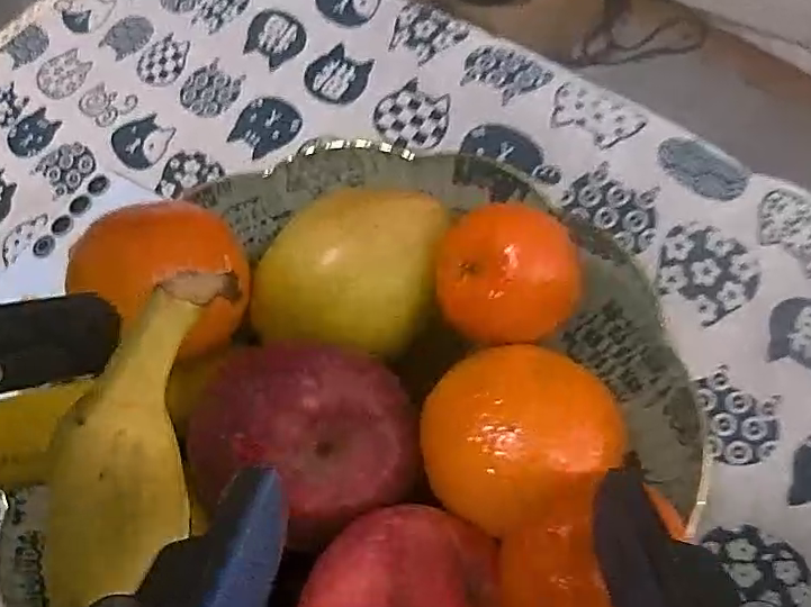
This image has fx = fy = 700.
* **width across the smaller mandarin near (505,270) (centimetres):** 5
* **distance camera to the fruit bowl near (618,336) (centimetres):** 22
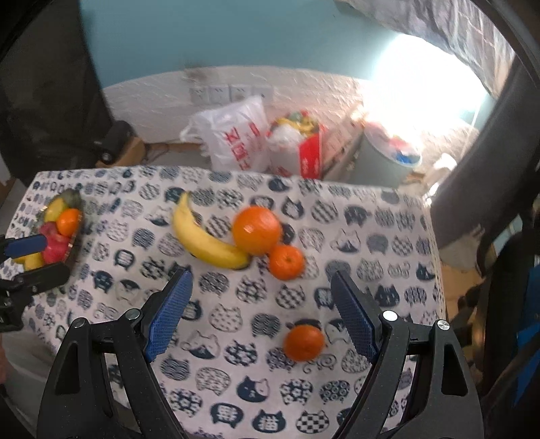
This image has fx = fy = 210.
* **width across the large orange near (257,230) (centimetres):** 6
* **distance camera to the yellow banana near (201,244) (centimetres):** 27
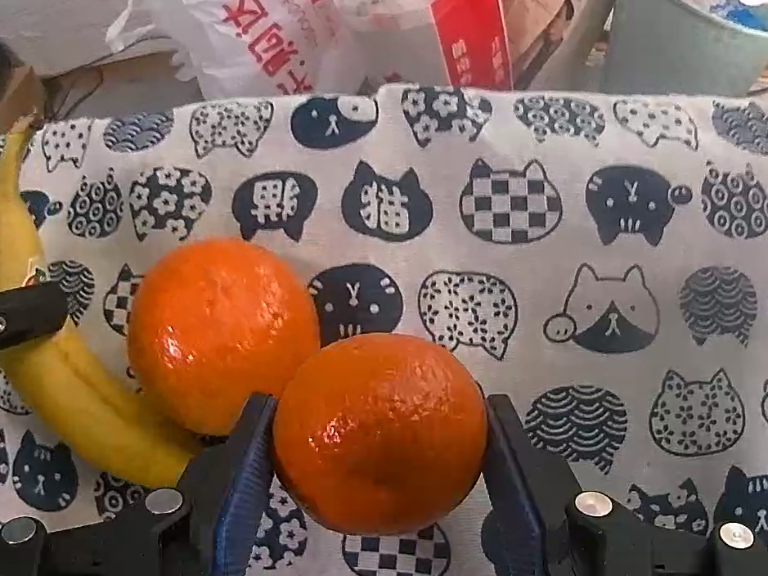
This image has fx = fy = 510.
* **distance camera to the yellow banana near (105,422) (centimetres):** 15
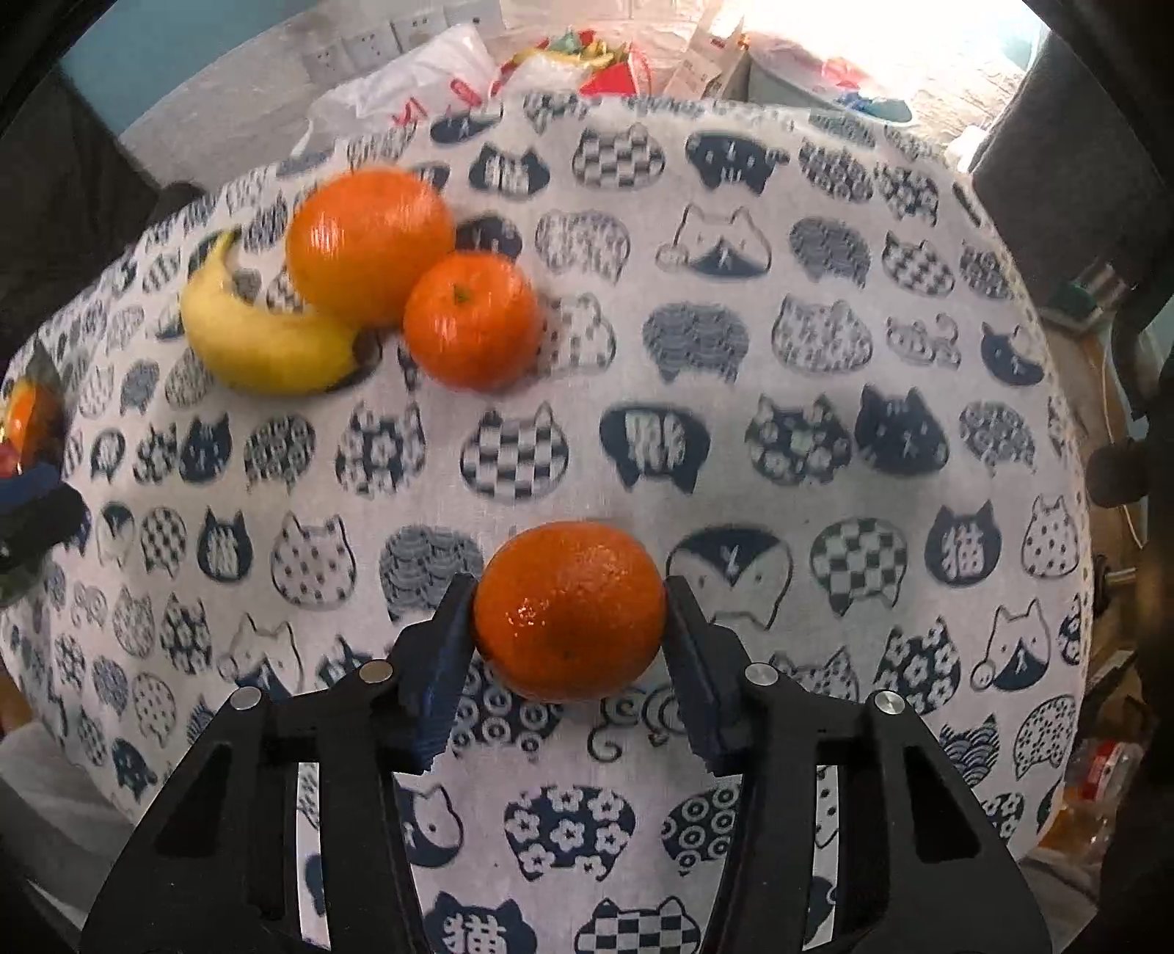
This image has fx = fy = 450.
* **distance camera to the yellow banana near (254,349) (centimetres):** 15
